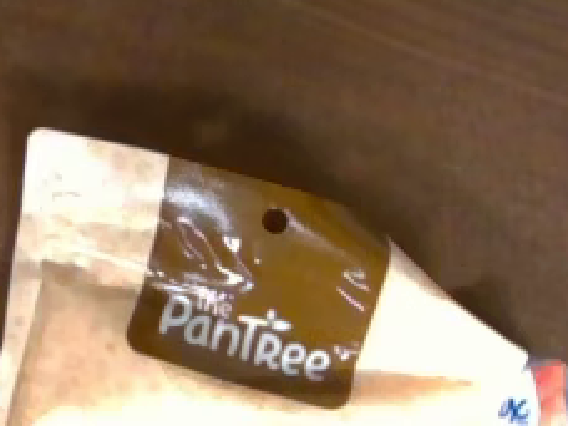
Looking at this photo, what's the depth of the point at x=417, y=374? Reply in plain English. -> 25.4 cm from the camera.
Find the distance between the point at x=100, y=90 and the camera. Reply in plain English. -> Estimated at 26.8 cm.
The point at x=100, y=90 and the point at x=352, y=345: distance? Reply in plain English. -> Approximately 11.6 cm.
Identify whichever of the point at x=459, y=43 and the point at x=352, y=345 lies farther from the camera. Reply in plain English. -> The point at x=459, y=43 is further away.
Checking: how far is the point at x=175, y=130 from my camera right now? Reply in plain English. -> It's 27.2 cm away.
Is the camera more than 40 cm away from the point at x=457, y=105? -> no
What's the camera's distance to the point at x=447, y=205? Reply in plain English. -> About 28.6 cm.
